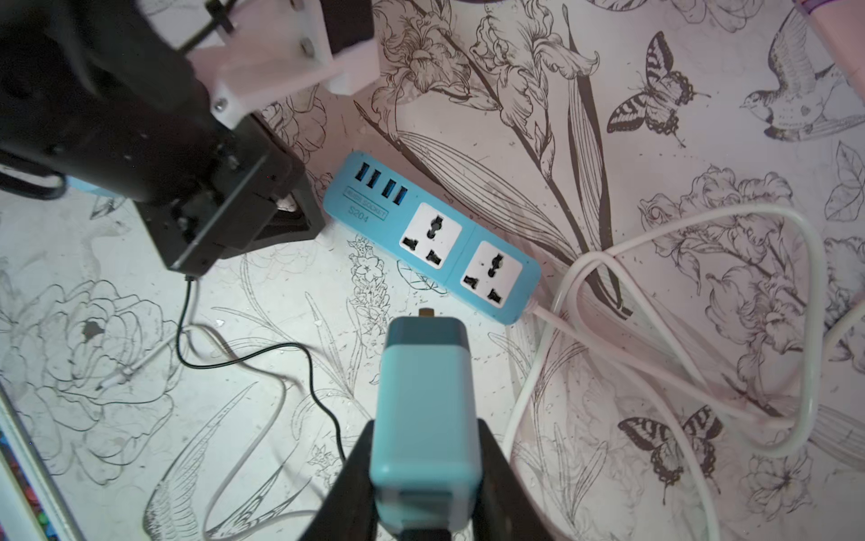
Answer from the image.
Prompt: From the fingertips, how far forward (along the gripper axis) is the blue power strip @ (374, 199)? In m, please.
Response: Approximately 0.146 metres

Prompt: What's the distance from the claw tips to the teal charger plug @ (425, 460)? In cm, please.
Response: Approximately 3.0 centimetres

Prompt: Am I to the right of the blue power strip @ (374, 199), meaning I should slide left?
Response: Yep

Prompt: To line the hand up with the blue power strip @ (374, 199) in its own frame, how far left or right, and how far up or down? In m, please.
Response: 0.037 metres to the left, 0.031 metres up

